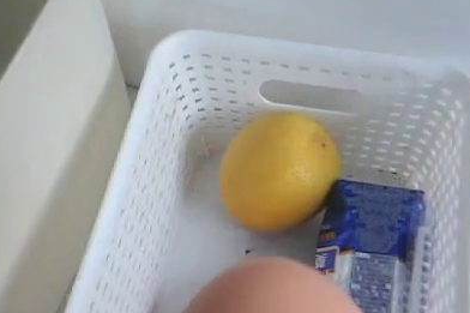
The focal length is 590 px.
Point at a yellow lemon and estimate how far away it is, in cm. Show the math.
Location: (281, 166)
Edge pixels: (246, 225), (309, 117)
Apparent size = sqrt((309 - 246)**2 + (225 - 117)**2) = 125 px
True size ~ 6.1 cm
Distance = focal length * true size / apparent size = 590 * 6.1 / 125 = 28.8 cm
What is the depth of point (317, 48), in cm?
26.8
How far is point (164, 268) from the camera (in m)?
0.31
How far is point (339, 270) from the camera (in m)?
0.26
